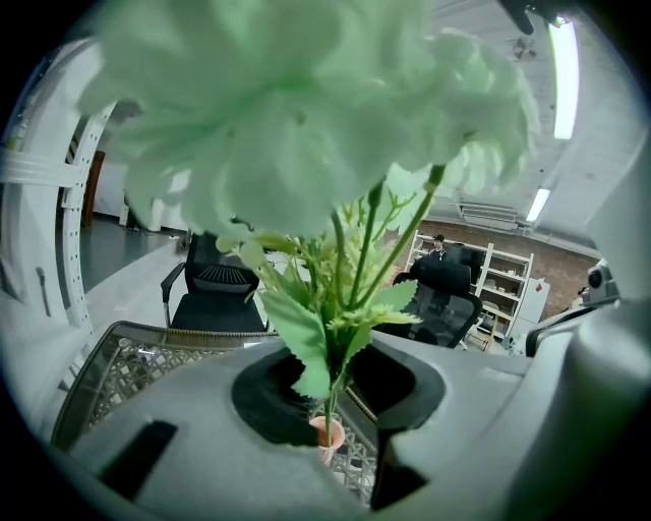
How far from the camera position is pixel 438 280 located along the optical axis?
0.757 m

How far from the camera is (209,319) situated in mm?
666

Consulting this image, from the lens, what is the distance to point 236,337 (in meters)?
0.396

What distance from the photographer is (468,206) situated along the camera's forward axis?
2908 millimetres

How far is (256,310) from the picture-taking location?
3.022 ft

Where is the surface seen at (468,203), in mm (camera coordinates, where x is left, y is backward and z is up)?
(-3376, -2874, 1359)

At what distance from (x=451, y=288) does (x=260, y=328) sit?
41.91 inches

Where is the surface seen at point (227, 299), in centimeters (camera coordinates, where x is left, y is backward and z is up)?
(69.2, -90.8, -27.8)

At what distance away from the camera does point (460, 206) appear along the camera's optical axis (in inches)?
120.89

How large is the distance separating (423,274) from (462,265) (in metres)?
0.228

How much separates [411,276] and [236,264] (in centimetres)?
114.7

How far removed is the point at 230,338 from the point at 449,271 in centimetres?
102.5

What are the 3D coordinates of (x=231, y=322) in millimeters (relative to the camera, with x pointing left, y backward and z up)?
(537, -721, -347)

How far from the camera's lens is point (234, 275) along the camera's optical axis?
939mm

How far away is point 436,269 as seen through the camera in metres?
0.782

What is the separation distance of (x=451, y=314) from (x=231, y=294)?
1.371 meters

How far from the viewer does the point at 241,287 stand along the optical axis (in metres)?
0.985
